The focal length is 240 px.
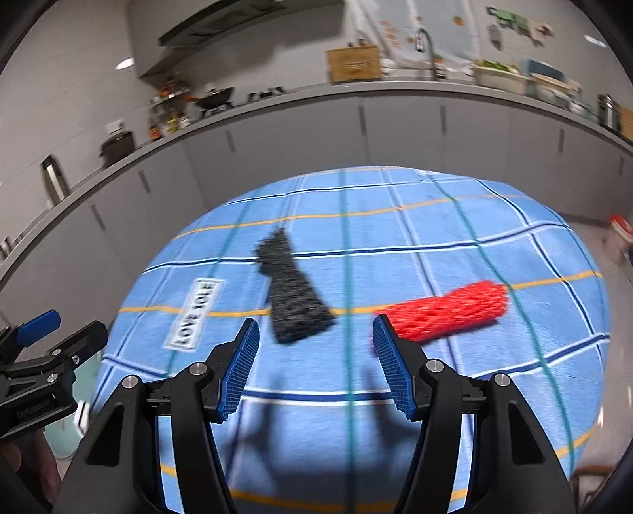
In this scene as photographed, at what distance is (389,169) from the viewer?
1.380 ft

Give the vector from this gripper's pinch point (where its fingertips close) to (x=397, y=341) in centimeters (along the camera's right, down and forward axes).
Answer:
(3.3, -0.3, -3.8)

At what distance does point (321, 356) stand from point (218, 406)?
0.407 ft

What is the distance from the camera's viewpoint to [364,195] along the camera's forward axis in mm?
358

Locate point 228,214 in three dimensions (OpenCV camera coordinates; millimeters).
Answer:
(-140, -73, 381)

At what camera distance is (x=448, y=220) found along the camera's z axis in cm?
26.7

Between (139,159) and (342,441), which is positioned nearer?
(342,441)

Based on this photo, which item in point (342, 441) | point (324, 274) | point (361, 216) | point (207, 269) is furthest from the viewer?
point (361, 216)

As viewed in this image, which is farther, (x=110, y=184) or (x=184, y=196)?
(x=184, y=196)

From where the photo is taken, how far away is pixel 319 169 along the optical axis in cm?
137.7

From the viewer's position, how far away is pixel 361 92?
3.320 feet

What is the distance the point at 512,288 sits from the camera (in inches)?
6.65

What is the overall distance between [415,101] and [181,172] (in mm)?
1554

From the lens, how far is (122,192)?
1047 millimetres

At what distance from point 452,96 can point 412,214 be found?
3.655ft

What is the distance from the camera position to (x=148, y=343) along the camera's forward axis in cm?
19.7

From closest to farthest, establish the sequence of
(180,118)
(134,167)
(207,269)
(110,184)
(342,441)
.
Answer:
(342,441)
(207,269)
(110,184)
(134,167)
(180,118)

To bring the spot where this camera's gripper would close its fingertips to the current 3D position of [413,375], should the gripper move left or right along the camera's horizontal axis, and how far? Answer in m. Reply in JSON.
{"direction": "right", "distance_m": 0.033}

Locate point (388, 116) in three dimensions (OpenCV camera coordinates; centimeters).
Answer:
(38.8, -73.5, 106.3)

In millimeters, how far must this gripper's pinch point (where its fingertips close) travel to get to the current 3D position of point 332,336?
67

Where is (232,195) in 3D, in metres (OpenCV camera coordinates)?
(-0.586, -0.462, 1.673)

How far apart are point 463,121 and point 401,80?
636mm

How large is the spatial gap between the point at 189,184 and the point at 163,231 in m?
0.417

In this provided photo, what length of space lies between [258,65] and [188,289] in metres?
1.975

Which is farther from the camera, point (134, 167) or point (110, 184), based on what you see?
point (134, 167)

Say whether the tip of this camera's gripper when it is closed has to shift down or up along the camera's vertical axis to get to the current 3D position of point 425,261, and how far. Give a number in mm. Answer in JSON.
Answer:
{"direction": "up", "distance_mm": 34}

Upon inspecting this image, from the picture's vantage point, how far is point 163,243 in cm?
140.9
